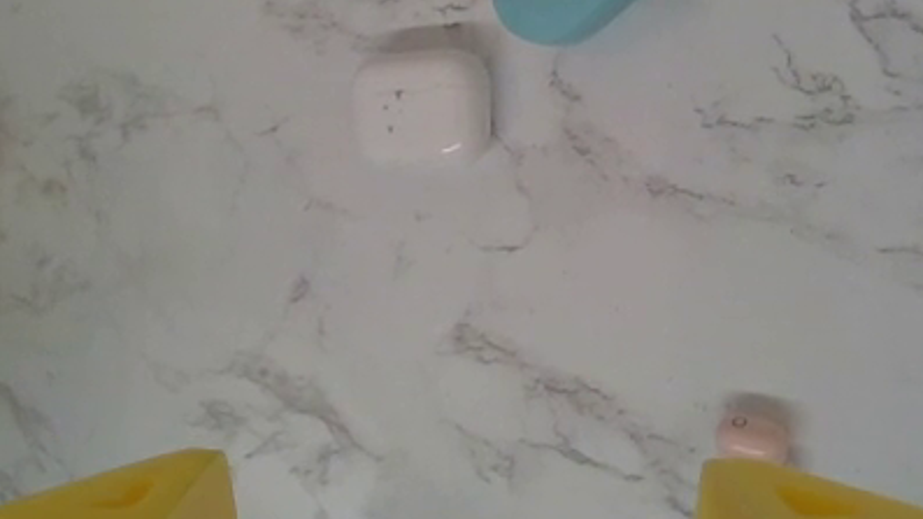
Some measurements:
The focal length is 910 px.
how far is the white case at (419, 103) away from the gripper tips
(in mm) Tell me briefly.

My estimate: 244 mm.

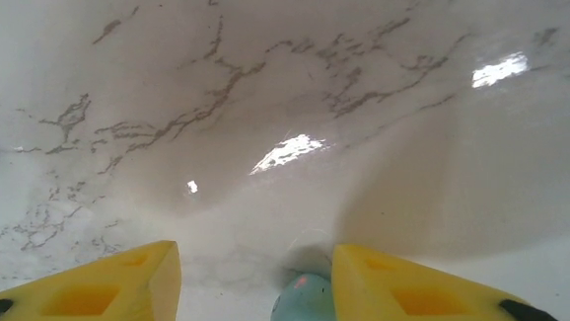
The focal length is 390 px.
how far is the loose teal earbud at (303, 313) away from the gripper tips
(in mm) Tell me briefly.

My estimate: 19 mm.

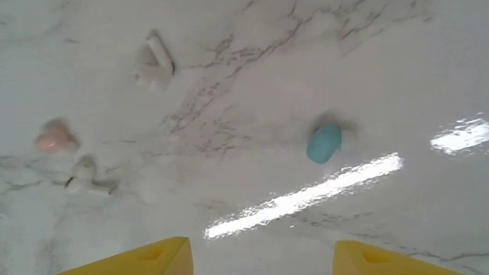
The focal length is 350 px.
how far is the loose teal earbud at (324, 142) away from the gripper tips
(in mm) Tell me briefly.

My estimate: 99 mm.

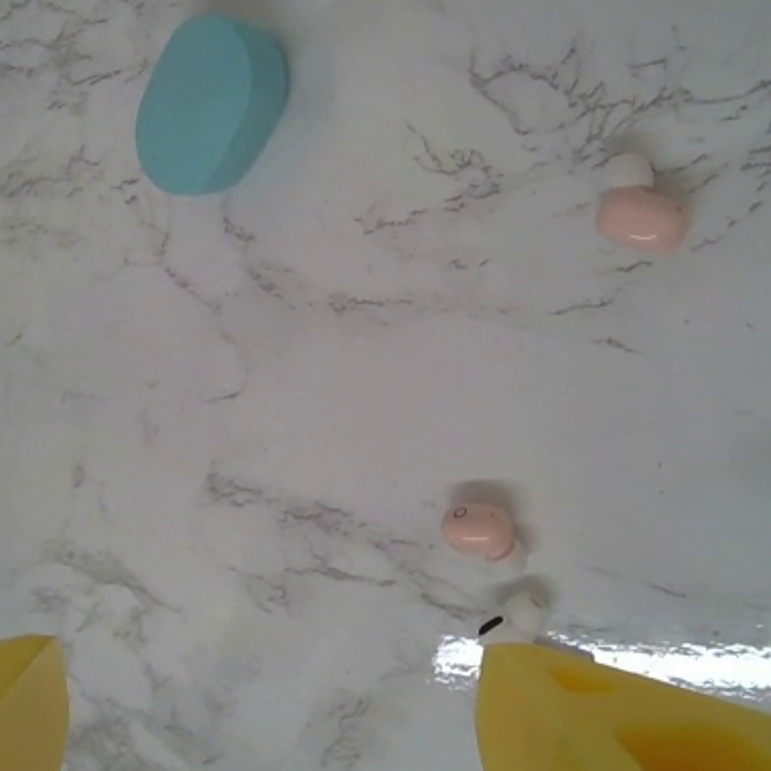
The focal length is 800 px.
how far is the pinkish-orange earbud at (640, 212) away from the gripper tips
(in mm) Tell me briefly.

My estimate: 153 mm.

